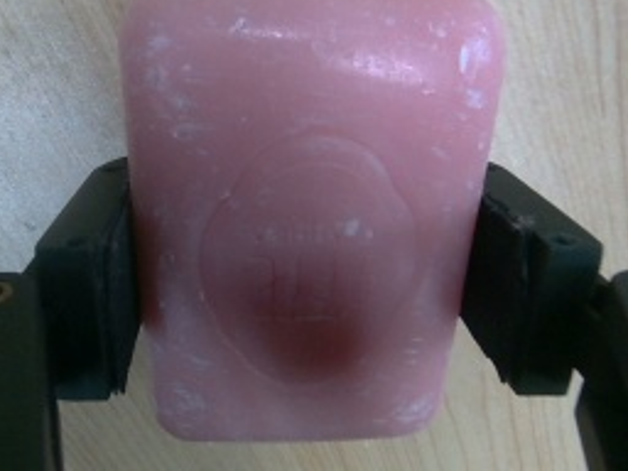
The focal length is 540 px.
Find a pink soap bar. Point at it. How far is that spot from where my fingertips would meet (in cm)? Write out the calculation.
Where the fingertips would meet: pixel (306, 207), depth: about 11.2 cm
Pink soap bar: pixel (312, 89), depth: about 6.2 cm
Ahead = object depth - fingertip depth = 6.2 - 11.2 = -5.0 cm
Right of the fingertips: about -0.3 cm
Down from the fingertips: about -1.7 cm
Distance = sqrt(ahead^2 + right^2 + down^2) = sqrt((-5.0)^2 + (-0.3)^2 + (-1.7)^2) = 5.3 cm
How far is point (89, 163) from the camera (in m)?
0.104
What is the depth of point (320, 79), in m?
0.062
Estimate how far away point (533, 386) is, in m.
0.072
